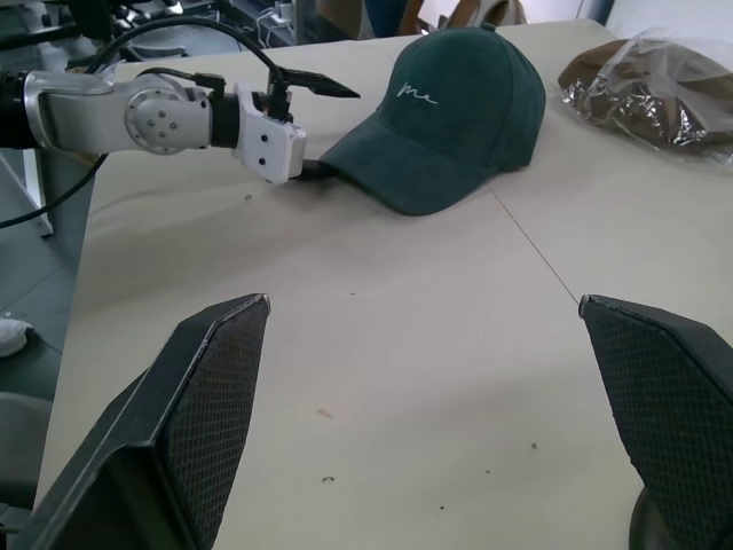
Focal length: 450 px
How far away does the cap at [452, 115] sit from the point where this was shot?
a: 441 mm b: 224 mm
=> a: 441 mm
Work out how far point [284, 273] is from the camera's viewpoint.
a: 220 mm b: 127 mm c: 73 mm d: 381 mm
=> d: 381 mm
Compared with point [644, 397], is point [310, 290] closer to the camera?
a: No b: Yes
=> a: No
